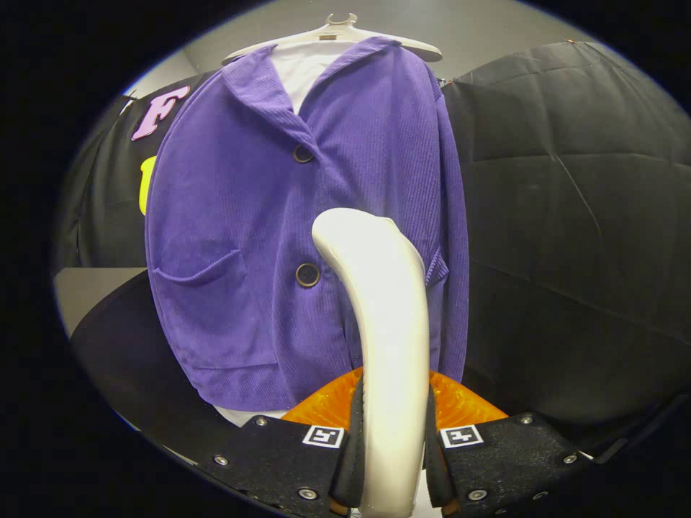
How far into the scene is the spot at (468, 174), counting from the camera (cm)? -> 68.7
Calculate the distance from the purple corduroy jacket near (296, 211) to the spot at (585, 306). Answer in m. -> 0.574
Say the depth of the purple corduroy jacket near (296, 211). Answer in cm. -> 20.8
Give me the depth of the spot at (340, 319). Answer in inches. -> 8.2
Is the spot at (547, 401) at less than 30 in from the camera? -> yes
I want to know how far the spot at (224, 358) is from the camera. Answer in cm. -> 22.7
